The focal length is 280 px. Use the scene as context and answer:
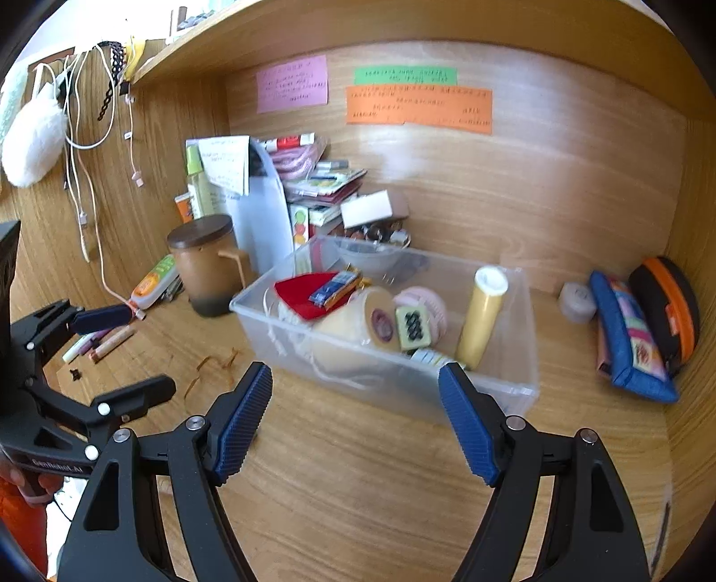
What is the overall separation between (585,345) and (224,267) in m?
0.464

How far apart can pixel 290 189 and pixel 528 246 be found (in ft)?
1.110

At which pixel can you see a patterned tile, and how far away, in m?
(414,329), 0.218 m

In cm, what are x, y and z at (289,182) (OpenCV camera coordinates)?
(-8.5, -15.2, 33.8)

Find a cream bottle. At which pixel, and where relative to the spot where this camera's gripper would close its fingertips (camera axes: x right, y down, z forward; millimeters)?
(354, 327), offset (-1, -15, 72)

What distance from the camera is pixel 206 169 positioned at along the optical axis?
0.333 metres

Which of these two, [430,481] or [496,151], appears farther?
[496,151]

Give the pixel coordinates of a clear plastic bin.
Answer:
[515, 390]

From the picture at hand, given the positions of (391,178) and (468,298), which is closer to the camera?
(468,298)

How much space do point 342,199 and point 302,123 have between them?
16.7 cm

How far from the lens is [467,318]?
20.8cm

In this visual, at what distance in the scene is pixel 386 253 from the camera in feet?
1.045

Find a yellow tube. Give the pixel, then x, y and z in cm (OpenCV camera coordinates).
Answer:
[483,318], at (9.7, 1.6, 19.0)

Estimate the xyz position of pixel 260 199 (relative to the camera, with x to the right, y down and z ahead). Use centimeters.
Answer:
(-12.7, -13.3, 34.5)

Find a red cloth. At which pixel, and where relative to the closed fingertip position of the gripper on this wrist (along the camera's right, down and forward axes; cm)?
[304, 291], offset (-4.9, -4.2, 14.4)

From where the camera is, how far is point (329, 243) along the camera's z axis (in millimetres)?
348

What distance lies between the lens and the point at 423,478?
172 millimetres

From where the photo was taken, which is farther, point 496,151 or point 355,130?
point 355,130

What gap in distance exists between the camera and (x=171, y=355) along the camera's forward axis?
0.912ft

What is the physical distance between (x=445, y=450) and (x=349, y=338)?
0.121m

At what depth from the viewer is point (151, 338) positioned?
0.987 feet

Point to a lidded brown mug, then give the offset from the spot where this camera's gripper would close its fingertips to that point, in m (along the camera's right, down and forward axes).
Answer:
[206,269], offset (-0.174, -0.070, 0.162)

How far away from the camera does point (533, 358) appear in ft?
0.533
